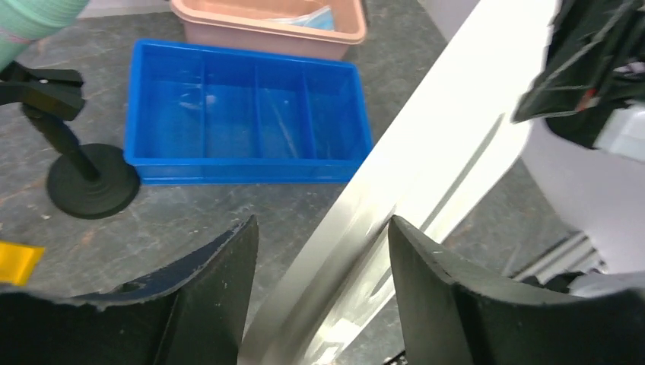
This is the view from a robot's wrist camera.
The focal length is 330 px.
If the mint-green tube located at (32,18) were pushed sideways toward the image's middle, would it go left or right?
[A] left
[B] right
Answer: [B] right
For the mint-green tube located at (32,18) to be kept by the crop, which half of the frame should be trimmed off, left or right?
[A] right
[B] left
Answer: [A] right
